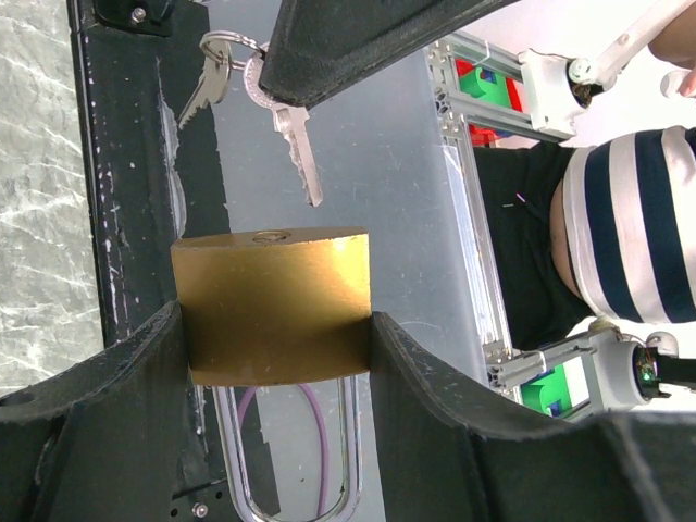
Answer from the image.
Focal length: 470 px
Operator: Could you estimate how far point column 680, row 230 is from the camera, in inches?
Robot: 32.6 inches.
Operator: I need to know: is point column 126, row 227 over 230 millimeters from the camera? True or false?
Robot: True.
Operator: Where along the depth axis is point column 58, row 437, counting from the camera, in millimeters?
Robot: 57 millimeters.
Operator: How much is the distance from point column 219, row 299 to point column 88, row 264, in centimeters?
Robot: 28.5 centimeters.
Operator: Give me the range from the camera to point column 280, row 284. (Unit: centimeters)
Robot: 13.0 centimeters.
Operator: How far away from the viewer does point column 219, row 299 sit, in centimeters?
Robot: 13.0 centimeters.
